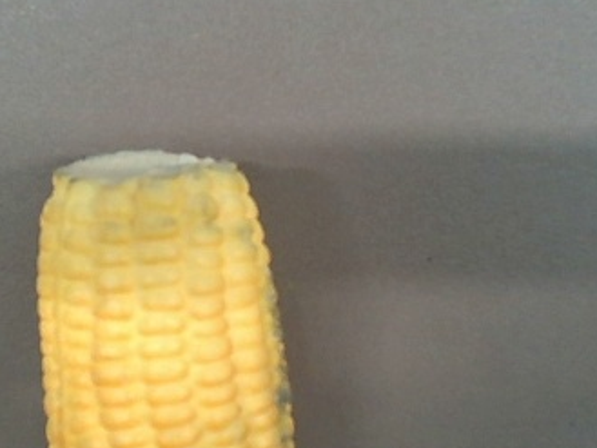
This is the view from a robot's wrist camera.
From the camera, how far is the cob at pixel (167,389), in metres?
roughly 0.115 m
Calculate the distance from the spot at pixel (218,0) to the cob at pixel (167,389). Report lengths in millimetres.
roughly 74 mm
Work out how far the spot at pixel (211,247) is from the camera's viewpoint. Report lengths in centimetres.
roughly 11.8 cm
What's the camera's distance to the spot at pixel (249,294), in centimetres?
roughly 12.1 cm
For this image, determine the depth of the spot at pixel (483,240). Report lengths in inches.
roughly 5.9 in
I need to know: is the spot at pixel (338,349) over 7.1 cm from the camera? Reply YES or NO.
YES
